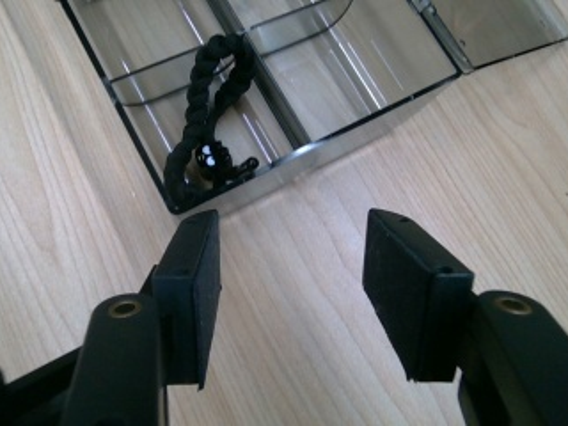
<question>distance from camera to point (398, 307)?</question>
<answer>3.4 inches.</answer>
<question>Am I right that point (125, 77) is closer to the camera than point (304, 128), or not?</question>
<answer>Yes.</answer>
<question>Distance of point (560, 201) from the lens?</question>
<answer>8.2 inches.</answer>
